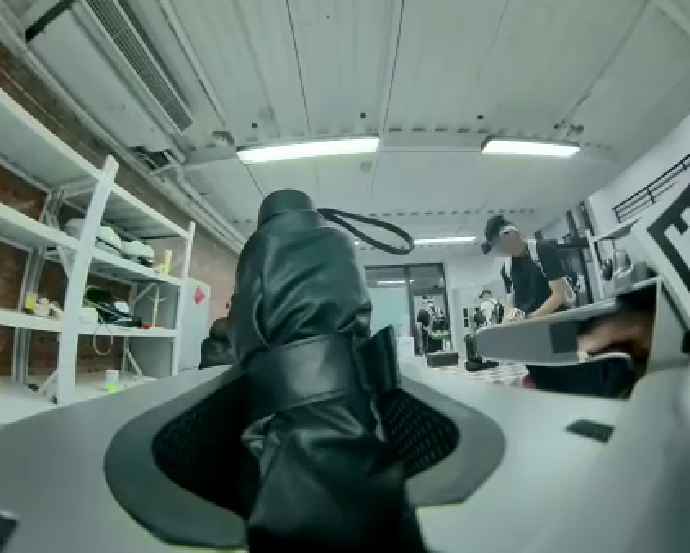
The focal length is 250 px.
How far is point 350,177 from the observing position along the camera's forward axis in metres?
2.967

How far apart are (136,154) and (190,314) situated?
5.364 ft

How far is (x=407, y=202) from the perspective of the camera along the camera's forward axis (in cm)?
365.4

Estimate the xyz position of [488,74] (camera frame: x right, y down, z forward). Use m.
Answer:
(1.271, -1.607, 1.558)

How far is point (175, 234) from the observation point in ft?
5.837

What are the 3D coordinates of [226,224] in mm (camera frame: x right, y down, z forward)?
(-1694, -724, 3222)

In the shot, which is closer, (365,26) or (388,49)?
(365,26)

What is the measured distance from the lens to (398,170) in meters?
2.865

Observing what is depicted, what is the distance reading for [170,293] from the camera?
5.849 ft

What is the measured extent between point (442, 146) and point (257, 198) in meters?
2.513

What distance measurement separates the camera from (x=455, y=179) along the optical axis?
3.073 m

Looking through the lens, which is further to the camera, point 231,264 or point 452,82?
point 231,264

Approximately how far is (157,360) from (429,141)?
3.177m

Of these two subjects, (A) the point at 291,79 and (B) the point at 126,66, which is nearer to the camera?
(B) the point at 126,66

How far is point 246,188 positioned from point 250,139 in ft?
3.268

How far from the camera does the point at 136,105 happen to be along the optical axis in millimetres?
1121

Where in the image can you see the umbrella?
[306,367]

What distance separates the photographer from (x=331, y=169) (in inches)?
109.08
